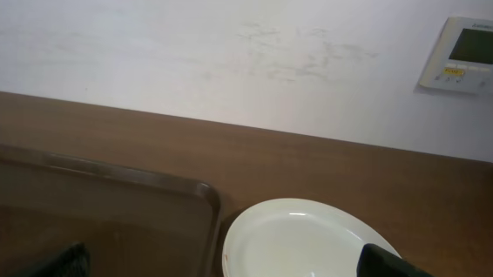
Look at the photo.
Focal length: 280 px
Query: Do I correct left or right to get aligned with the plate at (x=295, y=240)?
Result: Right.
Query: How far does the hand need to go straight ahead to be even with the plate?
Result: Approx. 18.5 cm.
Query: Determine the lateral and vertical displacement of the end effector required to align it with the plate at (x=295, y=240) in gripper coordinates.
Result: 8.4 cm to the right; 15.8 cm down.
